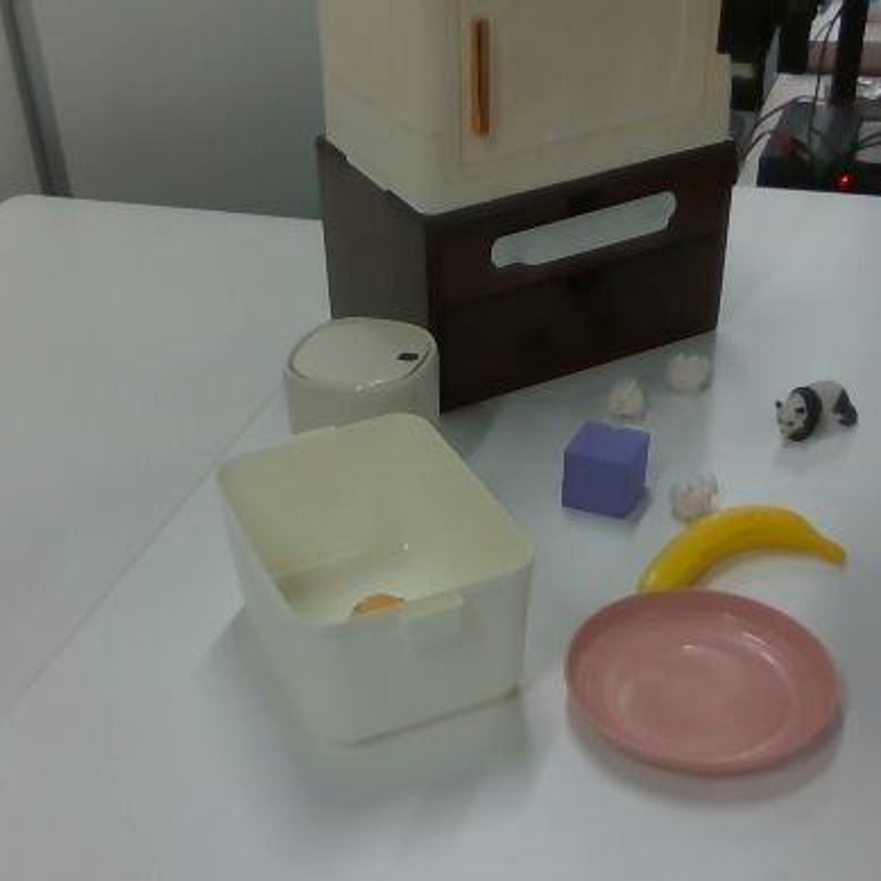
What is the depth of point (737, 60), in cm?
96.6
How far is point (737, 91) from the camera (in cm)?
98.0
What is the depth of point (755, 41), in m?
0.943
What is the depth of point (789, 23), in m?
1.035
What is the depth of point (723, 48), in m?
0.951
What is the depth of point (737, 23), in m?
0.967
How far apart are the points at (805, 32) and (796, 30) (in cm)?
0.7
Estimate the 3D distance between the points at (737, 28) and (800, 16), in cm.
9.4
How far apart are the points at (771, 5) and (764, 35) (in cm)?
2.6
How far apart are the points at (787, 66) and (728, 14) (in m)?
0.133
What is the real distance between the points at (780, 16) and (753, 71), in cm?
3.9
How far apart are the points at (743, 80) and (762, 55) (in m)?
0.020
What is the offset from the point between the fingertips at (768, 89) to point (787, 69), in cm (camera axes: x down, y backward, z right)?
-2.5, -2.8, 2.2
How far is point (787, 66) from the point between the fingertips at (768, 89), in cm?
4.3
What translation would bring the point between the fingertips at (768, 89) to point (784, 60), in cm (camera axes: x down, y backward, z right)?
-3.1, -2.5, 1.9
